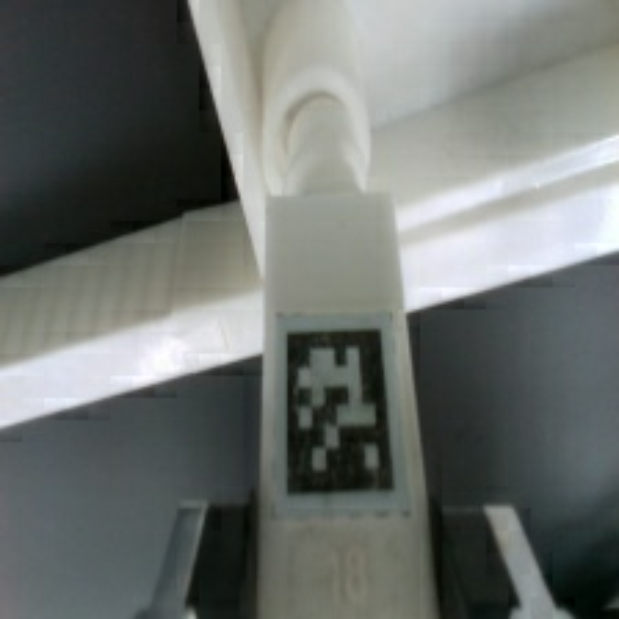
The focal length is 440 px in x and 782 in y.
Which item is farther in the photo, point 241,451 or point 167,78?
point 241,451

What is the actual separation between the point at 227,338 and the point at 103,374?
5.0 centimetres

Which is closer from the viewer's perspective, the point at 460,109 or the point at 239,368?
the point at 460,109

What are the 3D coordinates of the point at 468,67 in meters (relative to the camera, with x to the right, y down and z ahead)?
(0.054, -0.047, 0.154)

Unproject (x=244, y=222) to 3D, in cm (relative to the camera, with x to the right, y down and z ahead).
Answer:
(-2.7, -1.8, 17.0)

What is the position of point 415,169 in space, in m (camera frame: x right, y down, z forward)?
(0.035, -0.026, 0.150)

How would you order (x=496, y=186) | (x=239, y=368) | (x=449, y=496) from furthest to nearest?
(x=449, y=496)
(x=239, y=368)
(x=496, y=186)

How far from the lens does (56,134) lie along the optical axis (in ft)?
0.519

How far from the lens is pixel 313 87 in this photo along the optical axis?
0.386ft

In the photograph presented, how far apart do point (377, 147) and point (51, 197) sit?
0.414 feet

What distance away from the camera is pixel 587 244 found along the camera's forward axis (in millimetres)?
156

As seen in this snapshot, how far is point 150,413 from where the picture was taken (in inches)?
9.40

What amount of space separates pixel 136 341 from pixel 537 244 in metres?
0.147

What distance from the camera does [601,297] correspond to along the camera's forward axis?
217 millimetres

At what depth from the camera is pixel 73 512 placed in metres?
0.283

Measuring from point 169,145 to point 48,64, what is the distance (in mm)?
41

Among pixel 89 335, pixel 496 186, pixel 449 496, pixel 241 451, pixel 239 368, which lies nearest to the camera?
pixel 496 186

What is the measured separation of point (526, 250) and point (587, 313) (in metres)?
0.093

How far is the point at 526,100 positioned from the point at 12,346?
0.652ft

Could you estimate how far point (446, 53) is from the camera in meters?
0.151

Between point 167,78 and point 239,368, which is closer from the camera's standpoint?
point 167,78

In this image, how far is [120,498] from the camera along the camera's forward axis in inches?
10.97

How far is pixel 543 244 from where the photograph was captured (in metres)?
0.155
